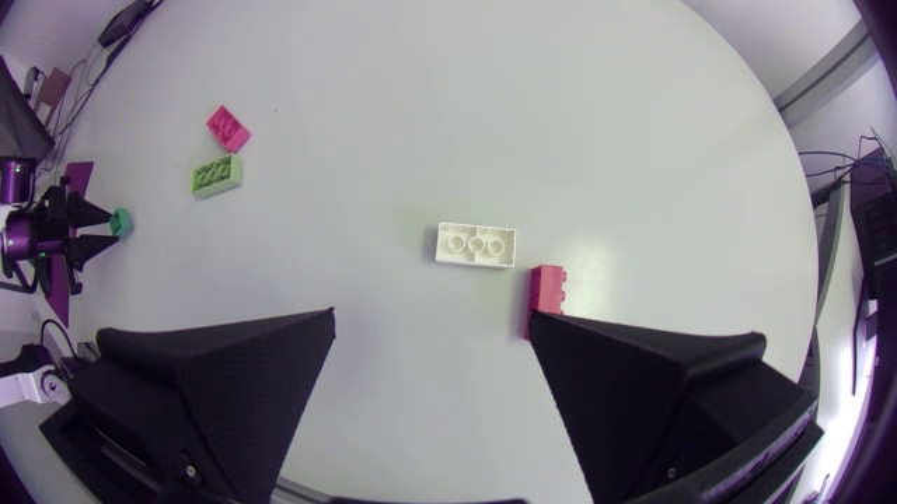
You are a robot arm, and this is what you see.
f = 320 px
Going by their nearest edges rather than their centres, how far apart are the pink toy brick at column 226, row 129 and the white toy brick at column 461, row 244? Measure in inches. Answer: 9 inches
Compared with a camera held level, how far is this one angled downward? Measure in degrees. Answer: 82 deg
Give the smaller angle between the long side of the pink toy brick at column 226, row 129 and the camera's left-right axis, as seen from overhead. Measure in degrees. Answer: 39 deg
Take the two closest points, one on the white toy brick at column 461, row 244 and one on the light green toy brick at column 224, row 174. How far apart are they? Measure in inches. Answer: 8 inches
